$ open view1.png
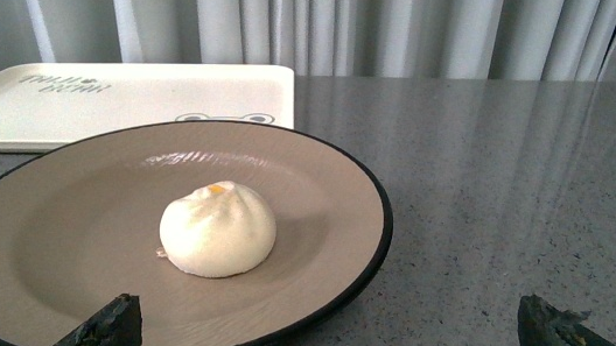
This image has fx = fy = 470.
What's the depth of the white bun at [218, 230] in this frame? 23 cm
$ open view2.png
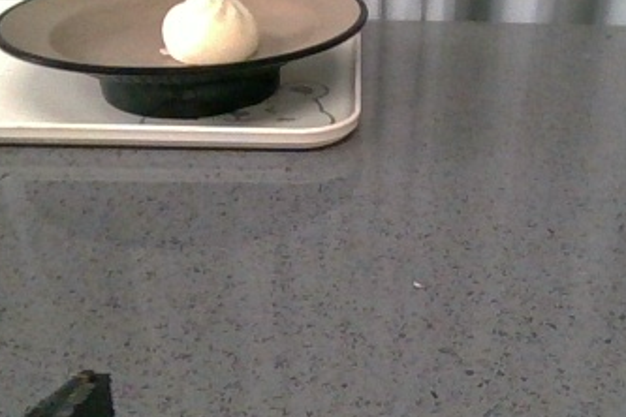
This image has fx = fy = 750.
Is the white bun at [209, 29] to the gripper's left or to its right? left
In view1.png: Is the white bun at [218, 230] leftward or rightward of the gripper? left
